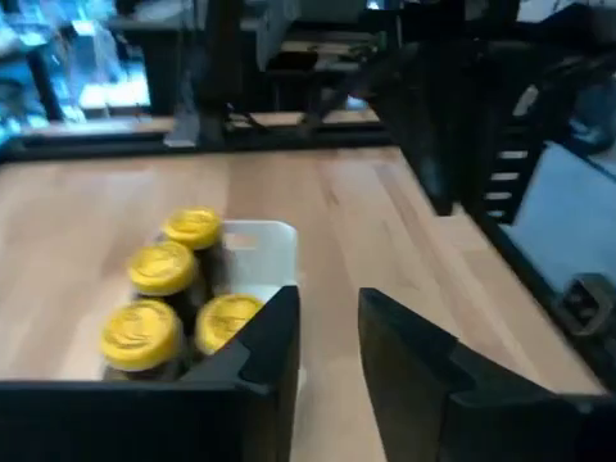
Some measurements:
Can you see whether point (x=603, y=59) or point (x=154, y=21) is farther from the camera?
point (x=154, y=21)
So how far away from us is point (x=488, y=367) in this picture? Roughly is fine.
approx. 7 cm
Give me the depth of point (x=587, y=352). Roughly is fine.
approx. 39 cm
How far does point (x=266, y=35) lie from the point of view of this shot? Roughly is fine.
approx. 19 cm
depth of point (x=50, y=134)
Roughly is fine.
approx. 74 cm
